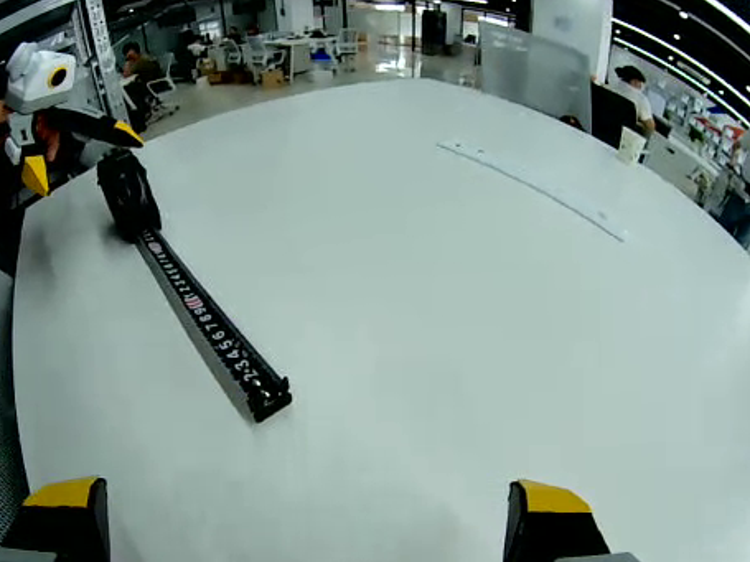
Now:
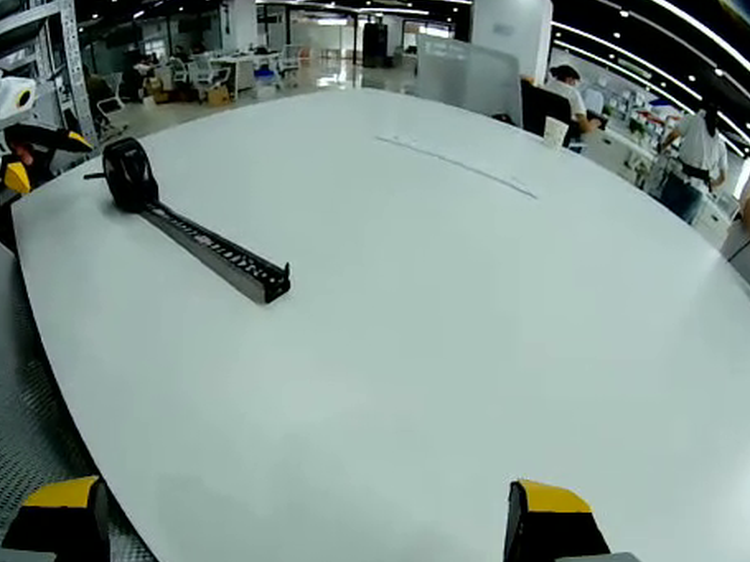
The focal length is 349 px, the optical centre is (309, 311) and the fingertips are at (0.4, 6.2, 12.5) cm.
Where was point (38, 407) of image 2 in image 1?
[8, 473]
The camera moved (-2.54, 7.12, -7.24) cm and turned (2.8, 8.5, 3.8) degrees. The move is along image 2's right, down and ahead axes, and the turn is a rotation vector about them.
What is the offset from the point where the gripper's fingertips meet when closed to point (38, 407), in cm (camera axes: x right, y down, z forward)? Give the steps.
Match in image 1: (8, 473)
Lens distortion: too large to triangulate
Depth by eye ≈ 19.8 cm
Right of the camera ≈ -20.5 cm
Down from the camera ≈ 7.3 cm
Offset = (right, down, depth) − fingertips = (-20.5, 7.3, 19.8) − (0.4, 6.2, 12.5) = (-20.9, 1.1, 7.3) cm
Is that point where the fingertips would close? no
